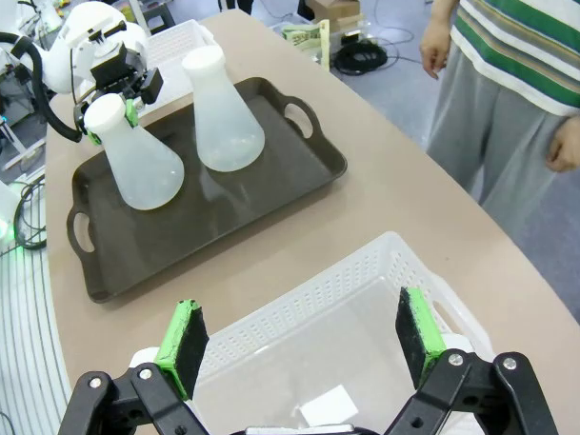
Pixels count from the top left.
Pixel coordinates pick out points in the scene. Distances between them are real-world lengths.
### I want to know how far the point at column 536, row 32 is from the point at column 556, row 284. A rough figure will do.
I get 126 cm.

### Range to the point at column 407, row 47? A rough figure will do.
Estimated at 215 cm.

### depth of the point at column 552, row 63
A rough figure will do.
Maybe 40 cm.

